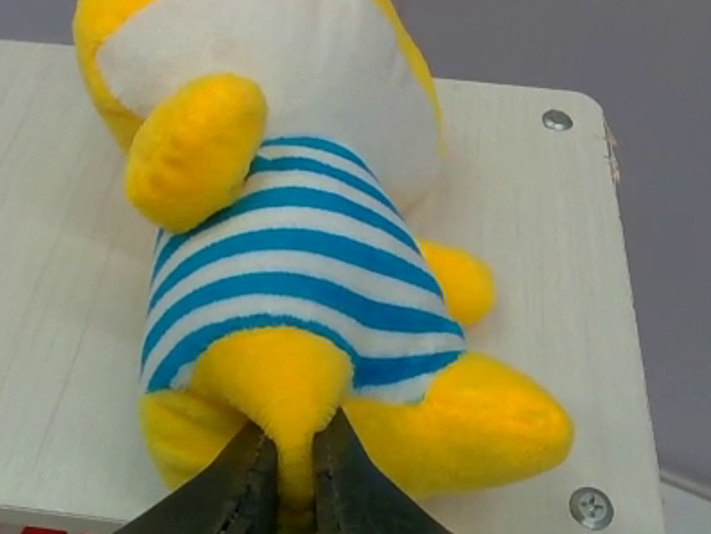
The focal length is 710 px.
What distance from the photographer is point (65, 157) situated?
259mm

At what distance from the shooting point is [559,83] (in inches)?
14.76

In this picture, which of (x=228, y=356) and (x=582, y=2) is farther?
(x=582, y=2)

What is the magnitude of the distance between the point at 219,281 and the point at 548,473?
0.346 feet

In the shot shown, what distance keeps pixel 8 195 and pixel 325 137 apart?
13.2cm

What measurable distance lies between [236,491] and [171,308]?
63 millimetres

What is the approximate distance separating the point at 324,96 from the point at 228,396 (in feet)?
0.273

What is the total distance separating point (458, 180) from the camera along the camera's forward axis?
0.845ft

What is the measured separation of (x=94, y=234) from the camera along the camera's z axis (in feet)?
0.778

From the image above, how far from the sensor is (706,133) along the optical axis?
1.183 feet

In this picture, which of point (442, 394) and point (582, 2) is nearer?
point (442, 394)

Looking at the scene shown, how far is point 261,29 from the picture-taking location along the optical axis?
0.579 feet

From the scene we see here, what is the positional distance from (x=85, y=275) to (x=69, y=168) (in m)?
0.051

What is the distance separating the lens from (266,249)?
0.155 meters

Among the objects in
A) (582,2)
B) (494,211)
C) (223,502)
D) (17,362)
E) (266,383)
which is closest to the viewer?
(223,502)

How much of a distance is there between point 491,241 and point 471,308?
40mm

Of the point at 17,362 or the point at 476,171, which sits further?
the point at 476,171

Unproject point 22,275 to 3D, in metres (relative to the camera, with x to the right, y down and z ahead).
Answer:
(-0.108, 0.003, 0.225)

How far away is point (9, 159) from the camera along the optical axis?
10.10 inches

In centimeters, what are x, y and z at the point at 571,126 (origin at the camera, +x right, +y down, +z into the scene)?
(8.1, -5.2, 27.4)

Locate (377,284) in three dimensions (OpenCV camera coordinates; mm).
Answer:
(5, 4, 156)

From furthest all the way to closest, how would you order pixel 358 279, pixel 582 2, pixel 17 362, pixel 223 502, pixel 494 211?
pixel 582 2
pixel 494 211
pixel 17 362
pixel 358 279
pixel 223 502

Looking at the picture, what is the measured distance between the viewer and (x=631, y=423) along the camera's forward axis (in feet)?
0.664
